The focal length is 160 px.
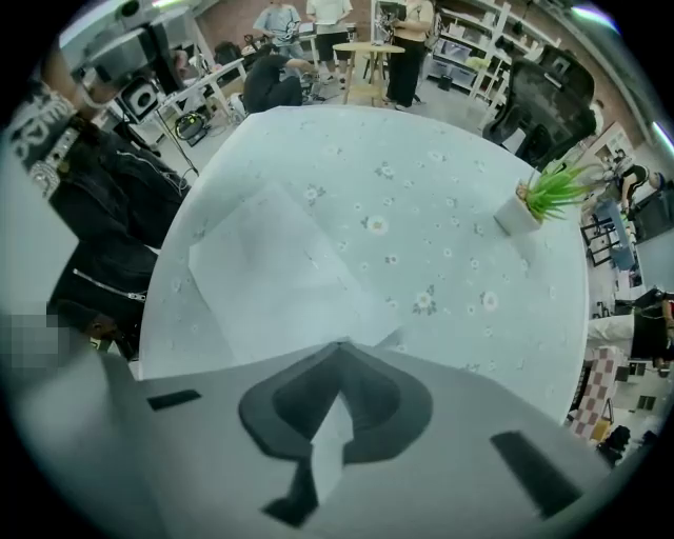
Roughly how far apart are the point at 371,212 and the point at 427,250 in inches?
2.72

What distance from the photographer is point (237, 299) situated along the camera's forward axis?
14.8 cm

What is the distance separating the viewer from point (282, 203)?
17.1 centimetres

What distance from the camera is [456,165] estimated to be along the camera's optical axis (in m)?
0.170

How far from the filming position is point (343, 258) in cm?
15.0

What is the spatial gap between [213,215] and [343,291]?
0.203 meters

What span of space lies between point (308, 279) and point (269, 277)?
4.1 cm

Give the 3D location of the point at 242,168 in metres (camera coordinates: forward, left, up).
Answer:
(0.196, 0.145, 0.144)

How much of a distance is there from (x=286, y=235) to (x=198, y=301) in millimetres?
138

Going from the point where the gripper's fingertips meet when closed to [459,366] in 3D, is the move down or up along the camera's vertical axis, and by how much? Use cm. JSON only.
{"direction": "down", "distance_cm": 4.7}

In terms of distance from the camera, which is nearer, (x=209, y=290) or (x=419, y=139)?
(x=209, y=290)

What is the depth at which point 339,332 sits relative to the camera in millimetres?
134

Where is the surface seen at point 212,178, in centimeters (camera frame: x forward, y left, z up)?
(20.1, 20.9, 14.2)

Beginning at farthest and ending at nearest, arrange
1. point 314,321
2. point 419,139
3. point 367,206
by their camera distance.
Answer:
1. point 419,139
2. point 367,206
3. point 314,321

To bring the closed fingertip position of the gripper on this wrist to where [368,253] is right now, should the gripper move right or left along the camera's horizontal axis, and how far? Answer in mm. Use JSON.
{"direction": "right", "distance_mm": 35}

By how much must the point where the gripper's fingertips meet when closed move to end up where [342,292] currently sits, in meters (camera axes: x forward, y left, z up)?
(0.036, -0.011, 0.028)

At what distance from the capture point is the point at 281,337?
136 mm

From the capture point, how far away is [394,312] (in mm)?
135

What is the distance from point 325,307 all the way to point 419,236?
11.6cm

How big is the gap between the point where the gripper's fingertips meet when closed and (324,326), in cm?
3.0

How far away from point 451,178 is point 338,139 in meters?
0.164

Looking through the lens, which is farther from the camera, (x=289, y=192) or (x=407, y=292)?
(x=289, y=192)

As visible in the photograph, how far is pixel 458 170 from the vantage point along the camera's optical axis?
0.552 ft

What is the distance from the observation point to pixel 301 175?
18.0 centimetres

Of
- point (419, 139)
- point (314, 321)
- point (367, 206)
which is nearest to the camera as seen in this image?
point (314, 321)

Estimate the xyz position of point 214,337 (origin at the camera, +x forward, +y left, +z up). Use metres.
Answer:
(0.141, 0.140, -0.082)
